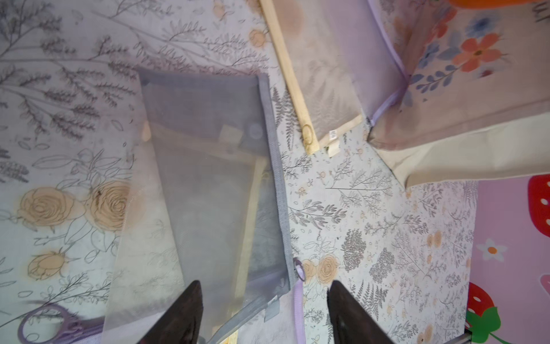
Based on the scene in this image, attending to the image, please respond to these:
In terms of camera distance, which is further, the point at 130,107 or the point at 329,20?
the point at 329,20

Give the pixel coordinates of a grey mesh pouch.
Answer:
(208, 178)

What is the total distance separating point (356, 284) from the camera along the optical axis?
0.305 m

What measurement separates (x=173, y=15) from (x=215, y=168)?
13.6cm

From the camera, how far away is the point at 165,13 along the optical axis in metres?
0.173

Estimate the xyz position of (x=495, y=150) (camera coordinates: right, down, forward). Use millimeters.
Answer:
(301, -35, 255)

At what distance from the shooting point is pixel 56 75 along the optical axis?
141 millimetres

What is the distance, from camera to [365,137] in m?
0.311

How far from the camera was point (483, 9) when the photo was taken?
230 mm

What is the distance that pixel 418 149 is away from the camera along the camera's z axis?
30.0 centimetres

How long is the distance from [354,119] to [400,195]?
178 millimetres

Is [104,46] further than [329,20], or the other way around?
[329,20]

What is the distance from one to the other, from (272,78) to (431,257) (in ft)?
1.620

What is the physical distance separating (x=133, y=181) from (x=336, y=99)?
0.263 m

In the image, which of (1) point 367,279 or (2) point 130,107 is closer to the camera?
(2) point 130,107

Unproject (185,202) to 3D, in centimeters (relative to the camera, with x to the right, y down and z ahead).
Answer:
(-7.9, 2.2, 18.3)

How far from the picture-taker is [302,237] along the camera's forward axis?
0.252 metres

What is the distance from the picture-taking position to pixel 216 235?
0.649 feet
